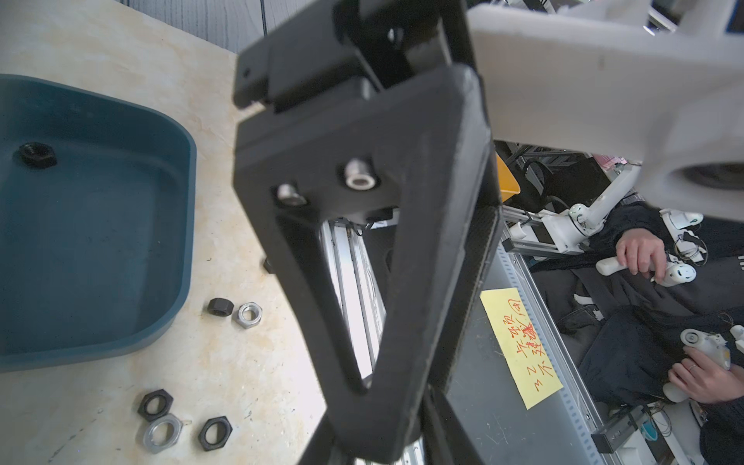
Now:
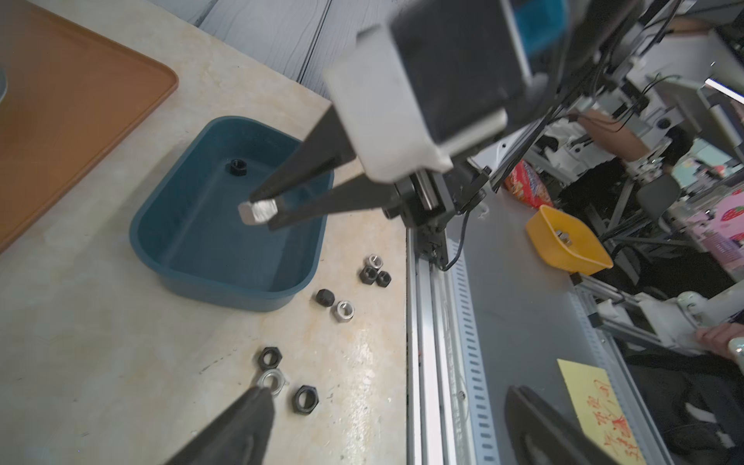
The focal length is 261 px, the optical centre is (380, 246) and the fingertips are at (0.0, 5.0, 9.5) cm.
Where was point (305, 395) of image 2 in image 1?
[216, 427]
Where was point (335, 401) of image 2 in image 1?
[255, 417]
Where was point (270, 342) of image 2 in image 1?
[153, 383]
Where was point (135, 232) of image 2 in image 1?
out of view
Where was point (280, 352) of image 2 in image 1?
[168, 393]
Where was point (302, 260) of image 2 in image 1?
[176, 271]
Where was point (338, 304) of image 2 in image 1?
[239, 310]
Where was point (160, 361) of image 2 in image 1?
out of view
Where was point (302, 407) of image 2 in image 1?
[213, 444]
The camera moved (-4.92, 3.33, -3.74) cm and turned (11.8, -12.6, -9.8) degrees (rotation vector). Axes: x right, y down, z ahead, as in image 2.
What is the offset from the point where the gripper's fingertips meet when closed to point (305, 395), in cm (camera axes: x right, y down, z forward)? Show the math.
Match in image 1: (216, 427)
Lens distortion: small
Without the rotation = (216, 427) rotated by (-11.8, 12.6, 9.8) degrees = (236, 460)
Disparity in x = 236 - 305 = -69 px
Pixels from centre = 236 - 380 = -144 px
Depth = (focal length * move right - pixels from centre * move ahead) / disparity = (261 * (-4.92) - (-144) * (-3.74)) / (-69) = (-1284.12 - 538.56) / (-69) = -1822.68 / (-69) = 26.4 cm
Right of the camera ≈ -7.6 cm
Down from the camera ≈ 14.1 cm
Offset = (right, down, depth) - fingertips = (-7.6, 14.1, 26.4) - (0.0, 5.0, 9.5) = (-7.6, 9.1, 16.9) cm
Between the fingers? no
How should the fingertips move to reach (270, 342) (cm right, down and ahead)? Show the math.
Match in image 1: (153, 383)
Lens distortion: small
Without the rotation = (153, 383) rotated by (-11.8, 12.6, 9.8) degrees = (199, 394)
Disparity in x = 199 - 270 = -71 px
Pixels from centre = 199 - 380 = -181 px
Depth = (focal length * move right - pixels from centre * move ahead) / disparity = (261 * (-4.92) - (-181) * (-3.74)) / (-71) = (-1284.12 - 676.94) / (-71) = -1961.06 / (-71) = 27.6 cm
Right of the camera ≈ -11.7 cm
Down from the camera ≈ 9.5 cm
Offset = (right, down, depth) - fingertips = (-11.7, 9.5, 27.6) - (0.0, 5.0, 9.5) = (-11.7, 4.5, 18.1) cm
Between the fingers? no
